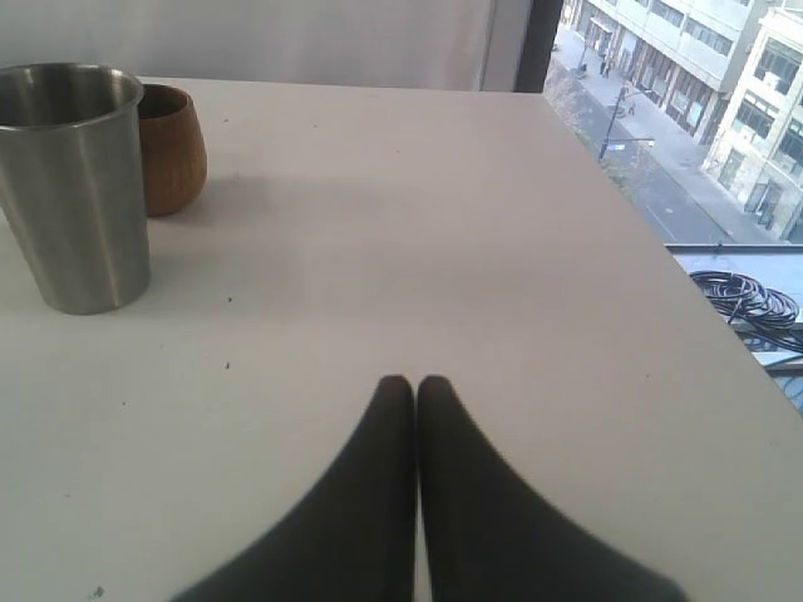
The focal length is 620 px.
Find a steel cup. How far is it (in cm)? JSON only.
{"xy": [77, 184], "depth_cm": 33.2}
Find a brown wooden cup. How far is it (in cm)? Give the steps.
Position in the image: (172, 147)
Edges: (168, 87), (178, 210)
Size in the image = sqrt((178 - 168)^2 + (210 - 87)^2) = 123 px
Physical size: about 9.3 cm
Depth = focal length * physical size / size in the image = 620 * 9.3 / 123 = 46.9 cm
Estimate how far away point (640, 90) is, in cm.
186.8
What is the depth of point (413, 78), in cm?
85.7
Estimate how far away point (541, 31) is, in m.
0.872
